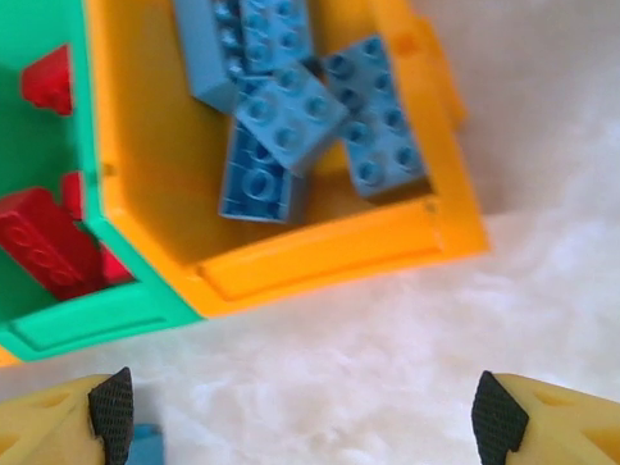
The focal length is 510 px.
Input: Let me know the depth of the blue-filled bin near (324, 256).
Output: I'd estimate 0.182 metres.
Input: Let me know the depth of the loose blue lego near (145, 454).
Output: I'd estimate 0.247 metres.
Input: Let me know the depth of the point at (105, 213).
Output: I'd estimate 0.179 metres.
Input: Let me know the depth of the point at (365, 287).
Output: I'd estimate 0.218 metres.
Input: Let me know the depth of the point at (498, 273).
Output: I'd estimate 0.195 metres.
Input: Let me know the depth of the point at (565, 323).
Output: I'd estimate 0.183 metres.
